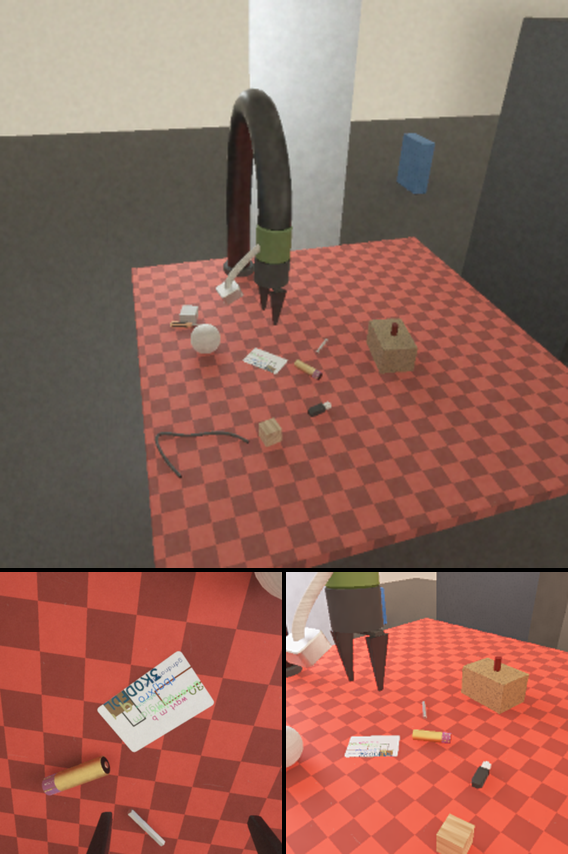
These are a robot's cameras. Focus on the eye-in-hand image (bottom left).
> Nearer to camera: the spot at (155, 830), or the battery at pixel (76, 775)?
battery at pixel (76, 775)
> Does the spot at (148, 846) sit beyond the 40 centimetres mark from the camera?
nope
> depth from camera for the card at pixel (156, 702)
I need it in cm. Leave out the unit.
19.6
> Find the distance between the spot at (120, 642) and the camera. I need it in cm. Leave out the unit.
18.0
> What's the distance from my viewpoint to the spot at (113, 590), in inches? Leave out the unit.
6.5
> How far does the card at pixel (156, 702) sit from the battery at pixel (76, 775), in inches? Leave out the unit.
3.9
